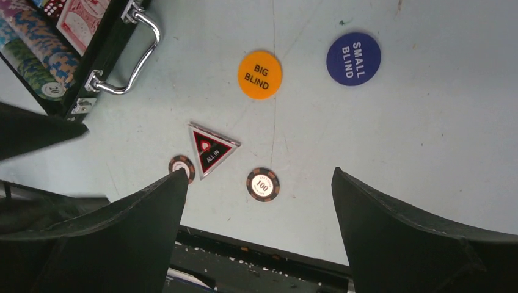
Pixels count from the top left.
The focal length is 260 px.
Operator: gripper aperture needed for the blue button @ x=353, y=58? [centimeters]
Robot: 4.7 cm
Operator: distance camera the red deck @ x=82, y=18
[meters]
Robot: 0.314 m
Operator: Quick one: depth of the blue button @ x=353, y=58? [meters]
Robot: 0.241 m
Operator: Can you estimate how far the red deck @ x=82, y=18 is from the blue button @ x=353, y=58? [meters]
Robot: 0.317 m
